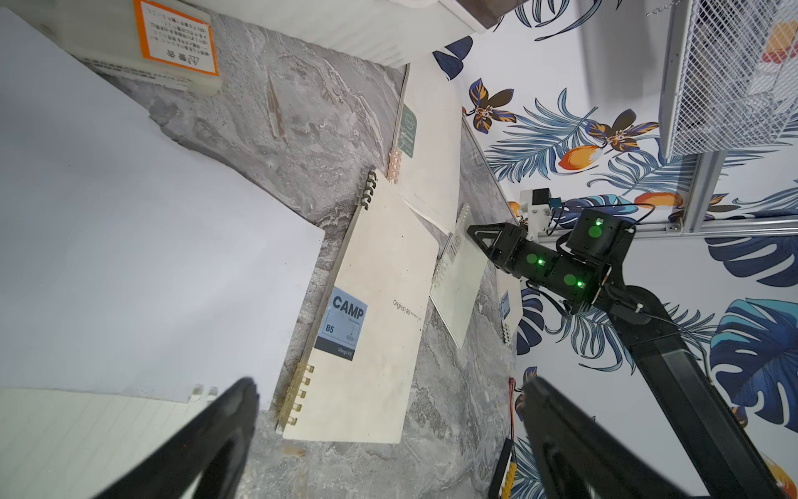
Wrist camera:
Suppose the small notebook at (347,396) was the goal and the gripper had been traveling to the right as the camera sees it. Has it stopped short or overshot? overshot
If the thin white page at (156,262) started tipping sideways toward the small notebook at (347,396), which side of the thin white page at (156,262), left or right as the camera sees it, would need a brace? right
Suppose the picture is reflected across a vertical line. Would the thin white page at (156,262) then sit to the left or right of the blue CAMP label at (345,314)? right
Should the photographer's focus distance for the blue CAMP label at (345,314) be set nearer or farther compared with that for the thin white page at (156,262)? farther
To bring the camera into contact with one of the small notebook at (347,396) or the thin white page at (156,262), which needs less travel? the thin white page
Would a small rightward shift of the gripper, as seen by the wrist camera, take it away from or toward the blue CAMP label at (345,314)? away from
